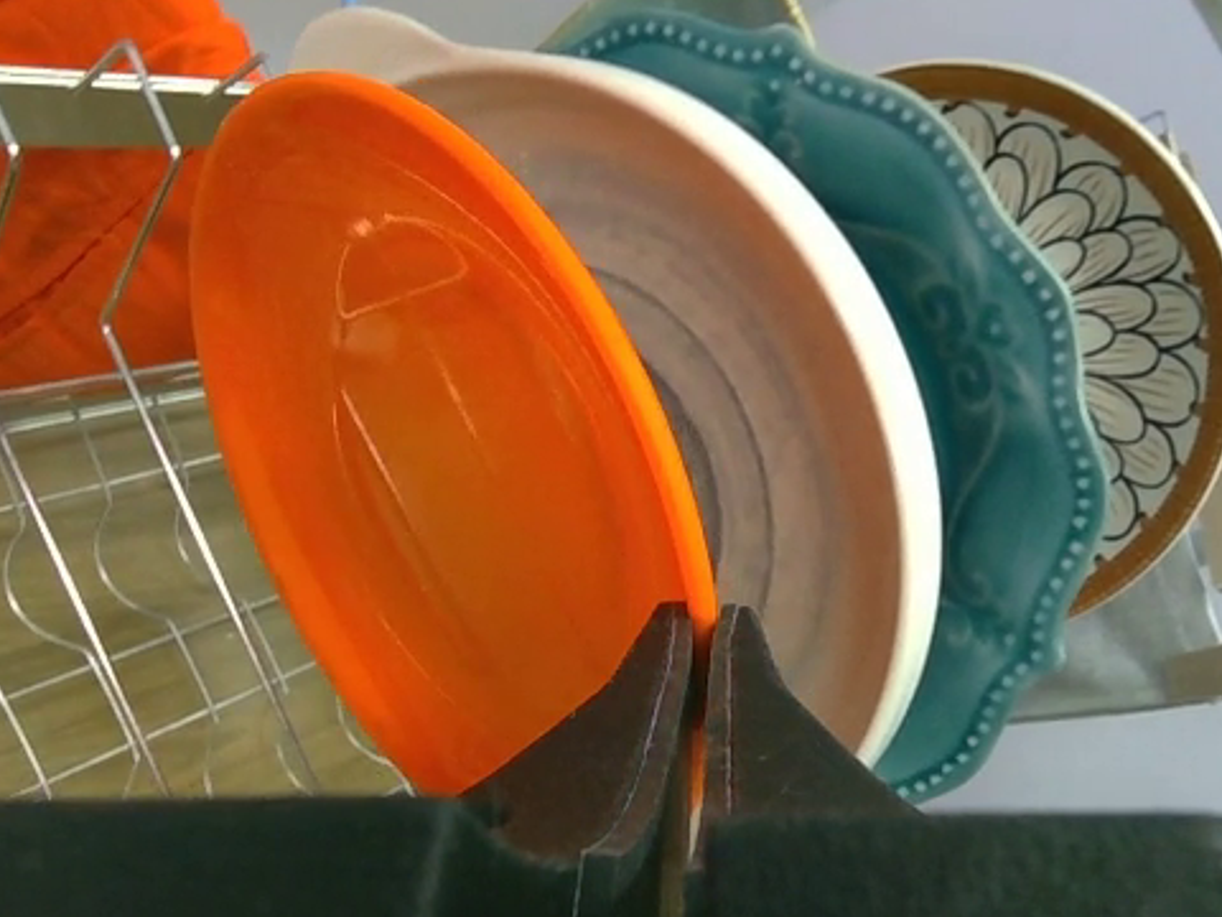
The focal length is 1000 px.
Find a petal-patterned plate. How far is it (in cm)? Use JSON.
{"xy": [1090, 184], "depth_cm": 33.3}
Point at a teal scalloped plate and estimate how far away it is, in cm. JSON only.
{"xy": [978, 301], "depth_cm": 20.7}
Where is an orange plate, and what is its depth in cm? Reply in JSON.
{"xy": [446, 441], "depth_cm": 17.8}
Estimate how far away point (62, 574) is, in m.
0.495
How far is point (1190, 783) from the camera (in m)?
0.741
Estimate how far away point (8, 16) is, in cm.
29.5
